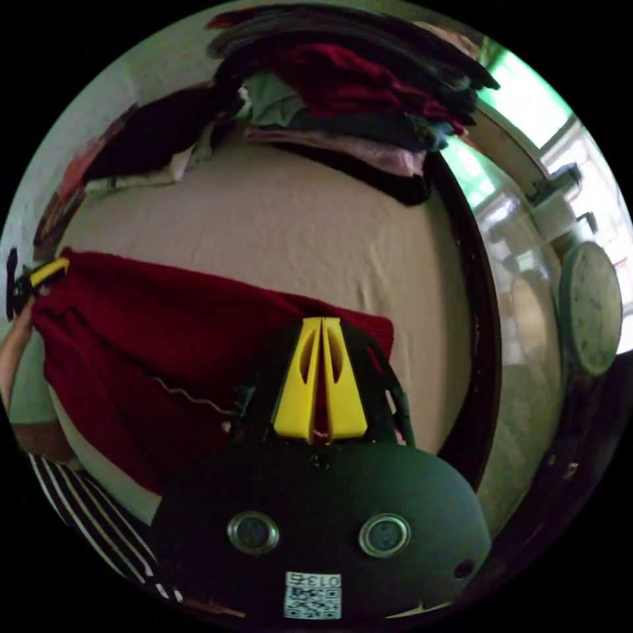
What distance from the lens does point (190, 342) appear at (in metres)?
0.174

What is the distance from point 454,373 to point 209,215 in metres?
0.412

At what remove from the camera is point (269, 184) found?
231 mm

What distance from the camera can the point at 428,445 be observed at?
0.195 m

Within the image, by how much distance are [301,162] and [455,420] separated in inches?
18.46

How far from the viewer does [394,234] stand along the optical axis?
23.9 cm

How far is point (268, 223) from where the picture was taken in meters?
0.220

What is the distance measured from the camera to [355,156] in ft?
0.740

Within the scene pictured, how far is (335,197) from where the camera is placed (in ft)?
0.780

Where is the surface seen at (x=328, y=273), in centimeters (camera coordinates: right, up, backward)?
(1.1, 5.8, -21.6)

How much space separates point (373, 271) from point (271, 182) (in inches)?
8.03

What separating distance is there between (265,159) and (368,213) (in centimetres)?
20.2

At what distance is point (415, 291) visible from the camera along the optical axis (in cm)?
22.7

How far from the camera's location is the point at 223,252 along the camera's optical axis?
8.11 inches

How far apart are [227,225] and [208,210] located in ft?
0.165

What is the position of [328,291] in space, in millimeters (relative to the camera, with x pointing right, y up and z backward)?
(10, 37, -212)

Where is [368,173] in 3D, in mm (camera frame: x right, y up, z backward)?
(80, 239, -237)

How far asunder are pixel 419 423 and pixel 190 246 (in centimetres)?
37.6
